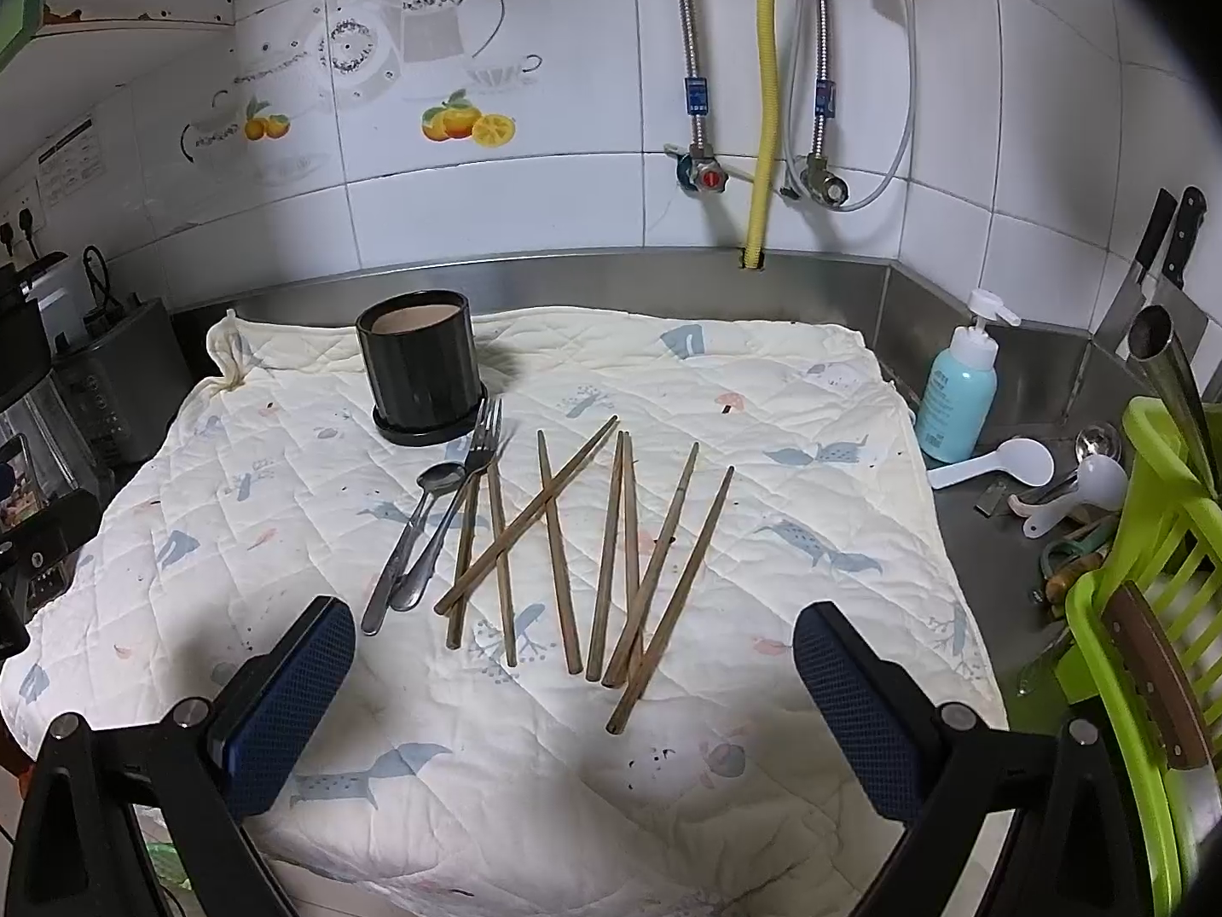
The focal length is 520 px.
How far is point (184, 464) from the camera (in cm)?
45.6
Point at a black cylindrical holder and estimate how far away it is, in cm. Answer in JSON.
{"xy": [419, 335], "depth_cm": 40.8}
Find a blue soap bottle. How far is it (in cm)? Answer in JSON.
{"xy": [963, 382], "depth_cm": 36.8}
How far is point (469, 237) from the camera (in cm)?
55.1
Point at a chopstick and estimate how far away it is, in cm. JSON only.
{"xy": [617, 721], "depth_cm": 24.1}
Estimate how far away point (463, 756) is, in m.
0.234
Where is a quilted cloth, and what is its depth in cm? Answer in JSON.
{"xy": [466, 786], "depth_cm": 21.9}
